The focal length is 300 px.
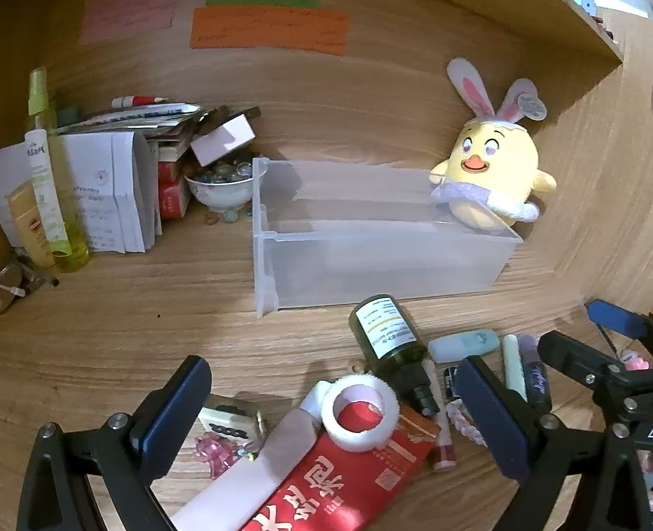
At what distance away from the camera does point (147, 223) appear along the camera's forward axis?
0.892 ft

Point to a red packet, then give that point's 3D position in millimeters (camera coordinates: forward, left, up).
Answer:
[334, 498], at (121, -4, -123)

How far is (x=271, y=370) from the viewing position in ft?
0.646

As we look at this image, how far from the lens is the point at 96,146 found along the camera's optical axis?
0.642 feet

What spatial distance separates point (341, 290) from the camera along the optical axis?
24.4cm

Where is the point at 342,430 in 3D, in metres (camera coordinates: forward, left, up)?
(0.124, -0.007, -0.078)

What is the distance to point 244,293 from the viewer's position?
0.253 metres

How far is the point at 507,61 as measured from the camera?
13.98 inches

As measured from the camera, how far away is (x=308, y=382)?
0.632 feet

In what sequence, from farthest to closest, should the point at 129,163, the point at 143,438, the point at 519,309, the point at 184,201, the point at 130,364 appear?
the point at 184,201
the point at 519,309
the point at 129,163
the point at 130,364
the point at 143,438

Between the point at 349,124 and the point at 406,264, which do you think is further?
the point at 349,124

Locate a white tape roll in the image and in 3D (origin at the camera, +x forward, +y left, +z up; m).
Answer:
(363, 413), at (0.152, -0.021, -0.083)

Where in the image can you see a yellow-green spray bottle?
(46, 170)

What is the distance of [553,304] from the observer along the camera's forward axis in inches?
11.73

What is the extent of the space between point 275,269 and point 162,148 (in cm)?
19.8

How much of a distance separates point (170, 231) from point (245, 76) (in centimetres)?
22.5

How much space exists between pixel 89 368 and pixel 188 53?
377mm

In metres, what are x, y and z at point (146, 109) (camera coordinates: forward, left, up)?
(0.242, 0.194, 0.169)

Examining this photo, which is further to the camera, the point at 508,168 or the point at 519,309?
the point at 508,168

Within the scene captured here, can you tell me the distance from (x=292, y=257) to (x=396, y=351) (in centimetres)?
9.5
